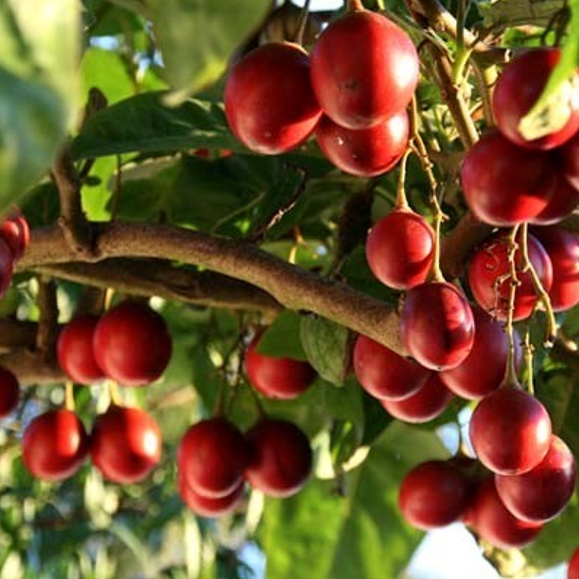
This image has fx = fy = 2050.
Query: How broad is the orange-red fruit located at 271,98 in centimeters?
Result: Around 4.2 centimetres
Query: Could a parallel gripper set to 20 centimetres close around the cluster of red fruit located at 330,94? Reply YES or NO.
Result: YES
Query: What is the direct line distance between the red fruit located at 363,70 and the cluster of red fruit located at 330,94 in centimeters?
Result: Around 2.0 centimetres
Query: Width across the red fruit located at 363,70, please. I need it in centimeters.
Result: Around 4.6 centimetres
